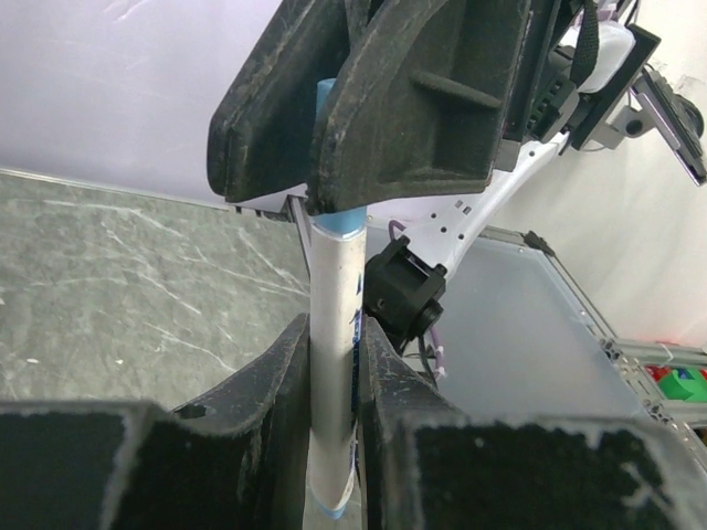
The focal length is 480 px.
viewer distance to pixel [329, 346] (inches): 4.6
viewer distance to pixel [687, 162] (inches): 22.3
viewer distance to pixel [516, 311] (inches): 29.9
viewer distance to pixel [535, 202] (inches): 44.2
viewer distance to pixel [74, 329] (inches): 17.3
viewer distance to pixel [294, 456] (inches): 3.6
